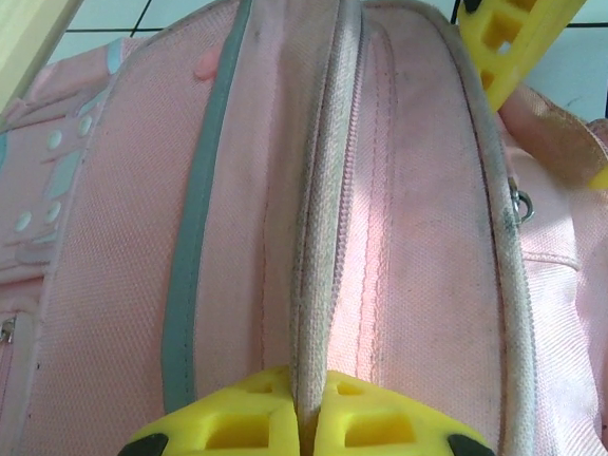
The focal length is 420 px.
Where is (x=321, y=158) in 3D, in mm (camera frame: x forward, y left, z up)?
(92, -4, 15)

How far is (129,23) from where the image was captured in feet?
1.379

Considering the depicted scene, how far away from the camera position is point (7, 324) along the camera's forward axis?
0.660 ft

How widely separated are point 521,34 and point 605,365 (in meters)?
0.107

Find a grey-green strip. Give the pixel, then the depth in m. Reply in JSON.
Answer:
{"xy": [189, 249], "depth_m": 0.134}

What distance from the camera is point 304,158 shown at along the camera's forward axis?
0.098 metres

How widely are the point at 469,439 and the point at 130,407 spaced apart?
0.106m

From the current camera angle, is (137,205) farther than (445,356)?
Yes

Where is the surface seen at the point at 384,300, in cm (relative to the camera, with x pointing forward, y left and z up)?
(10.9, -2.1, -1.9)

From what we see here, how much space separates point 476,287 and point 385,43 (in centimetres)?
8.9

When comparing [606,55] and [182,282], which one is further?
[606,55]

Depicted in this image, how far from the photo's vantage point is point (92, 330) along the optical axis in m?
0.143

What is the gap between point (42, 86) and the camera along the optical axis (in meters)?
0.312

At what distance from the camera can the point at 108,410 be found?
13.1cm

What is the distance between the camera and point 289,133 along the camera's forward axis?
0.378 ft

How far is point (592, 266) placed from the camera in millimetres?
143

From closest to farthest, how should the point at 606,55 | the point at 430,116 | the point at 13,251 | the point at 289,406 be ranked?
the point at 289,406
the point at 430,116
the point at 13,251
the point at 606,55

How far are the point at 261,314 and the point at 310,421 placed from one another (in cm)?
4.3
